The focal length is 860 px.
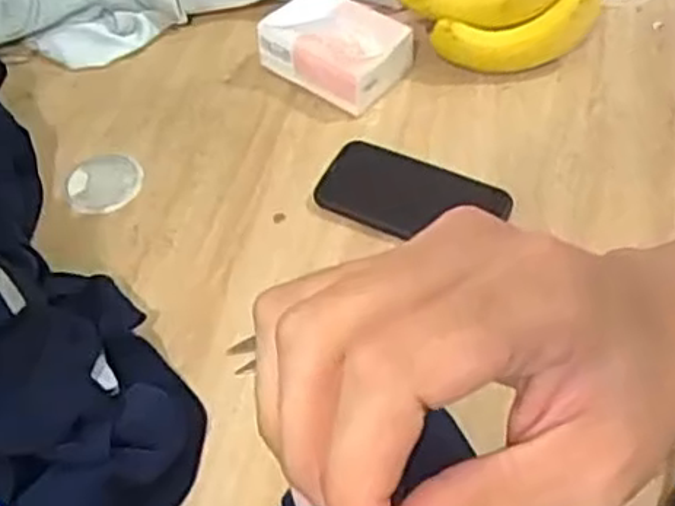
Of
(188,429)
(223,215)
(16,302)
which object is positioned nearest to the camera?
(16,302)

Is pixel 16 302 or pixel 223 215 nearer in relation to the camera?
pixel 16 302

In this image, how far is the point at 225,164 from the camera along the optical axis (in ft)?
2.487

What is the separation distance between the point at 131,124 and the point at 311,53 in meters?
0.180

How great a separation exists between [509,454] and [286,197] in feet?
1.669

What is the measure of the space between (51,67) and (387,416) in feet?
2.456

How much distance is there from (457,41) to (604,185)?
0.628ft

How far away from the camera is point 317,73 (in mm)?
780

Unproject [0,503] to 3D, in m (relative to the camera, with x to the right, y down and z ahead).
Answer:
(-0.184, 0.135, 0.499)

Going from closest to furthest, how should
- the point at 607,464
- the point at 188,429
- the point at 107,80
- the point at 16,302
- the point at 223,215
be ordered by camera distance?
1. the point at 607,464
2. the point at 16,302
3. the point at 188,429
4. the point at 223,215
5. the point at 107,80

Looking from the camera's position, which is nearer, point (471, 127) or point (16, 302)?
point (16, 302)

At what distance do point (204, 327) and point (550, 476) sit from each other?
0.454 meters

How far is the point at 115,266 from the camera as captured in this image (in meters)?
0.688

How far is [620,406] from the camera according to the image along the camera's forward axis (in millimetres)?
226

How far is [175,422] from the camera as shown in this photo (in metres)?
0.584

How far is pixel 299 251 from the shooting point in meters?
0.692

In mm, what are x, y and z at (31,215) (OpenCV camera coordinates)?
(-241, -32, 685)

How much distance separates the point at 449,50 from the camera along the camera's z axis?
0.781m

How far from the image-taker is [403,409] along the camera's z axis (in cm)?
19.6

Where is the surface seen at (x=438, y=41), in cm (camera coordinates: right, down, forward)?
(9.4, -19.6, 77.4)

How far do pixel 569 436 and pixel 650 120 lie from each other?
23.14 inches

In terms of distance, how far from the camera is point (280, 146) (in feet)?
2.491

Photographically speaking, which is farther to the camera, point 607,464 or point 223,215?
point 223,215
